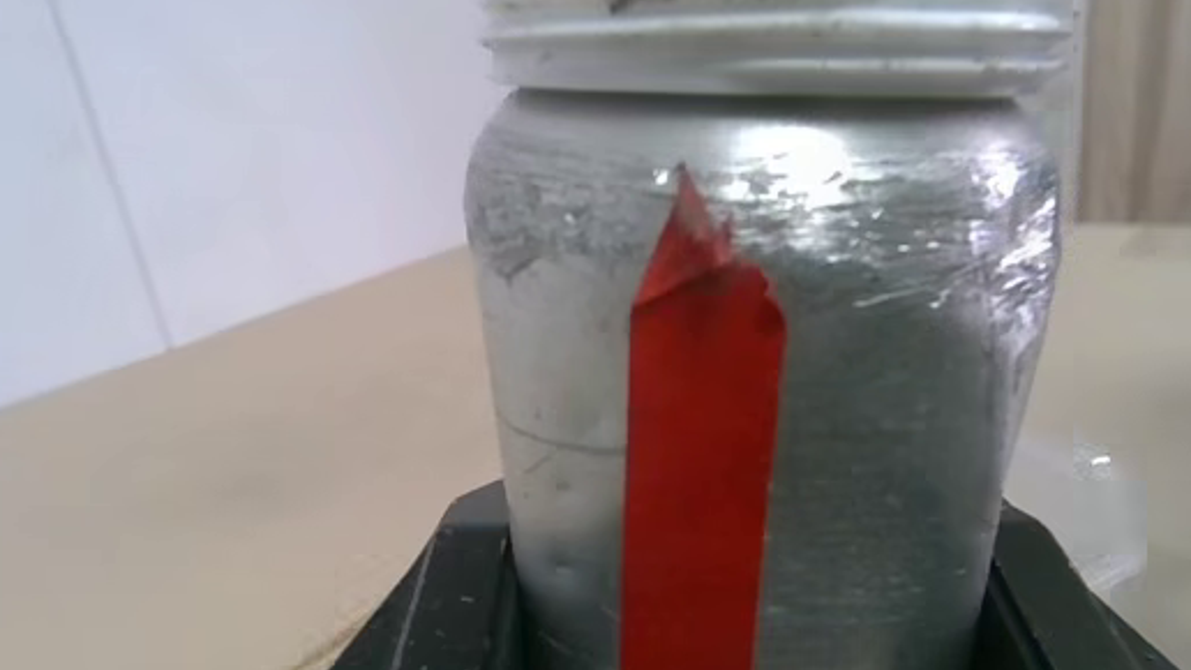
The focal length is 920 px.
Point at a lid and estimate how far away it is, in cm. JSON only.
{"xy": [832, 26], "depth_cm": 5.4}
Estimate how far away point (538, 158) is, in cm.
6.1
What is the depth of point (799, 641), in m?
0.06
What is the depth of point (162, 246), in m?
0.64
